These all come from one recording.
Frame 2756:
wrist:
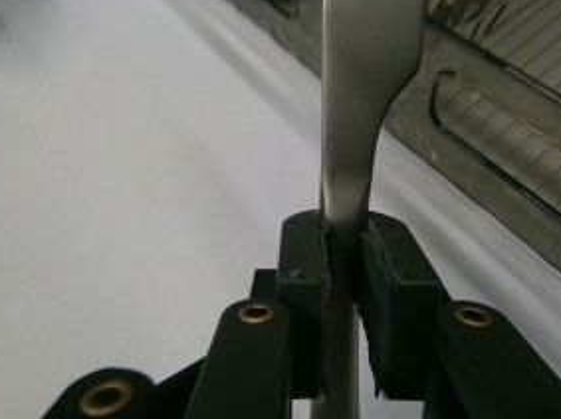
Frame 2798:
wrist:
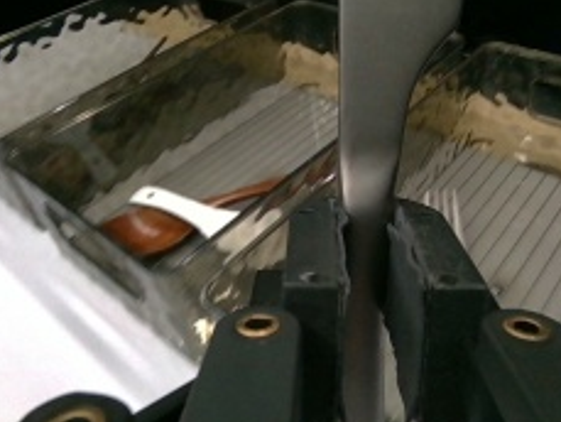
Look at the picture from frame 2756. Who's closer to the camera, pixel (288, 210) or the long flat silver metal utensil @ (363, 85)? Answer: The long flat silver metal utensil @ (363, 85).
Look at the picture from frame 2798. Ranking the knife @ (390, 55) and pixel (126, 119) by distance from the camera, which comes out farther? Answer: Pixel (126, 119).
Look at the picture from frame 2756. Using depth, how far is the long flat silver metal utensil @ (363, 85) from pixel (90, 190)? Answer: 7.4 inches.
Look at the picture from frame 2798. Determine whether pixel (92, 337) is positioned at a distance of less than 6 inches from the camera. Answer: No.
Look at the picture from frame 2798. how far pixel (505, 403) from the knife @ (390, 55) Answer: 2.2 inches.
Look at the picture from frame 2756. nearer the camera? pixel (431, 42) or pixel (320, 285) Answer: Pixel (320, 285).
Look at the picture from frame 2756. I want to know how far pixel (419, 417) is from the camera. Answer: 6.1 inches.
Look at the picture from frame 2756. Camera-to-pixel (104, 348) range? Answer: 7.5 inches.
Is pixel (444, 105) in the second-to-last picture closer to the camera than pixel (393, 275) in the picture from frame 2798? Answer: No.
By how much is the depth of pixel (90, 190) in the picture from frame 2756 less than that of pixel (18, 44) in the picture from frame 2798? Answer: 8.9 inches.
